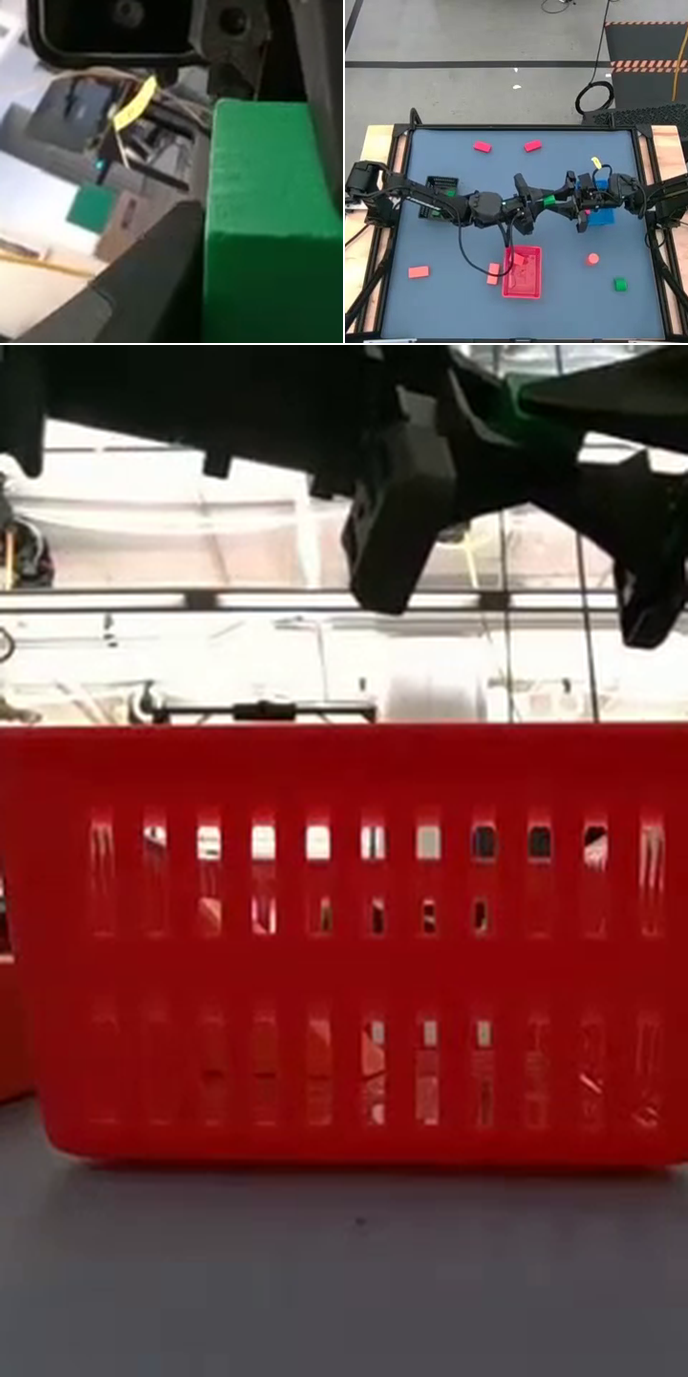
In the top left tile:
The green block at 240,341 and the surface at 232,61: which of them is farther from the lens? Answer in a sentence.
Of the green block at 240,341 and the surface at 232,61, the one sitting further away is the surface at 232,61.

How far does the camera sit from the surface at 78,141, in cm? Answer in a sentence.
The distance from the camera to the surface at 78,141 is 455.3 centimetres.

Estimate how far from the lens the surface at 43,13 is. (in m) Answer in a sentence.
From the viewpoint of this photo, the surface at 43,13 is 0.171 metres away.

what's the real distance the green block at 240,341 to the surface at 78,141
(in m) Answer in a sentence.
The green block at 240,341 and the surface at 78,141 sit about 4.518 metres from each other.

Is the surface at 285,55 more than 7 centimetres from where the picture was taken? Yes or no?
Yes

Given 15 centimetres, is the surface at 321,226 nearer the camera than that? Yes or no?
Yes

